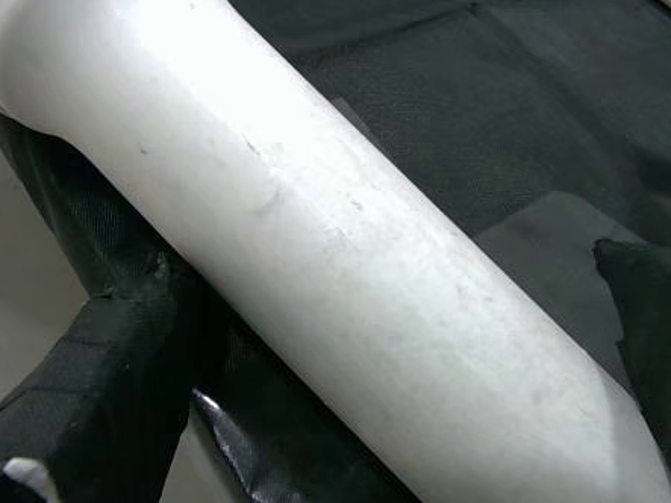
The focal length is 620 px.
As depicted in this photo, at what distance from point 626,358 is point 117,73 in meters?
0.078

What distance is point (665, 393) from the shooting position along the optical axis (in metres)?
0.075

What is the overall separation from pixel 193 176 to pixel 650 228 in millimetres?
105

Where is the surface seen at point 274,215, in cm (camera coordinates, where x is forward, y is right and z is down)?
(8.2, -0.8, -0.5)

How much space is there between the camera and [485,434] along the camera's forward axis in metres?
0.078

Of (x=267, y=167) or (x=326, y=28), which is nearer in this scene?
(x=267, y=167)

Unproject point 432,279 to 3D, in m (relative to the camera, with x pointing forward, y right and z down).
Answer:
(0.081, 0.013, 0.004)

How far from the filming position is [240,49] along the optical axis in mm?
85

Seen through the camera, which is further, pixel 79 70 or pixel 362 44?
pixel 362 44

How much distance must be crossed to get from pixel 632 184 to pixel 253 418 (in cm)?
10.7

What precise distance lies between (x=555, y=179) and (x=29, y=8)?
0.108 metres

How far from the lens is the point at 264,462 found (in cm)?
9.7

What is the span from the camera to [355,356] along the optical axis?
81 mm

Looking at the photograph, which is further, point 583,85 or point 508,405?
point 583,85

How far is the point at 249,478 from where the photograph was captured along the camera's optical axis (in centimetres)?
9.7

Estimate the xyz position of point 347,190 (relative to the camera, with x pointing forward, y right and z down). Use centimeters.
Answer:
(8.2, 0.2, -0.8)

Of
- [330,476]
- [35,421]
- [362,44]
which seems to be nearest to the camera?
[35,421]

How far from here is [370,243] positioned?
0.265 ft

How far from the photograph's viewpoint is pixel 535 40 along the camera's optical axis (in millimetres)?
172

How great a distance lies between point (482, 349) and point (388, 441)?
0.018m

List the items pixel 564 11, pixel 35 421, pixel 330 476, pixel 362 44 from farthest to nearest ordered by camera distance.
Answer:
pixel 564 11 > pixel 362 44 > pixel 330 476 > pixel 35 421

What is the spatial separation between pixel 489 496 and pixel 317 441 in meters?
0.028

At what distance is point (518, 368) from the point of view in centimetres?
8.1
